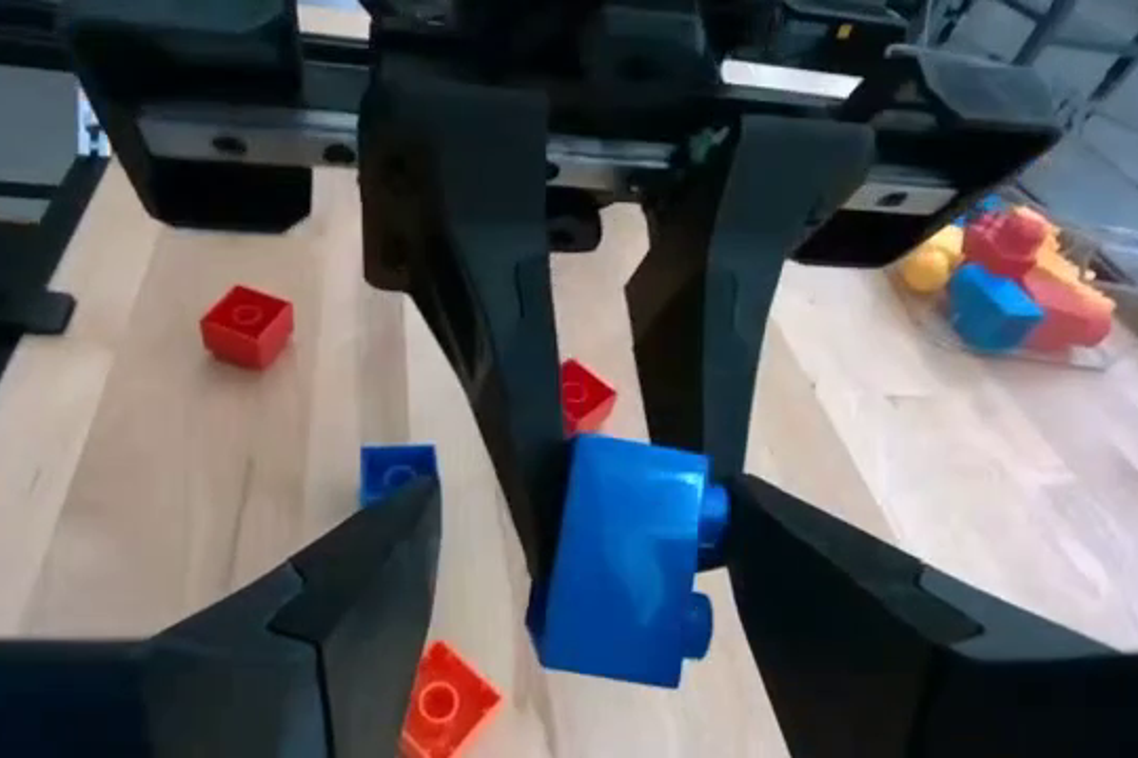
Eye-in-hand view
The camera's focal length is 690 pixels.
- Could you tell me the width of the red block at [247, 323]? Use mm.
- 38 millimeters
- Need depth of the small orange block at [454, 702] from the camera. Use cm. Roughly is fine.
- 23 centimeters
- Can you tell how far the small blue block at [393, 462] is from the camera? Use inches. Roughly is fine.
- 11 inches
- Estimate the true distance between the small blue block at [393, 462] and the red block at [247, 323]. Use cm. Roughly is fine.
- 11 centimeters
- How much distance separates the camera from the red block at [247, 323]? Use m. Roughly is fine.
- 0.33 meters
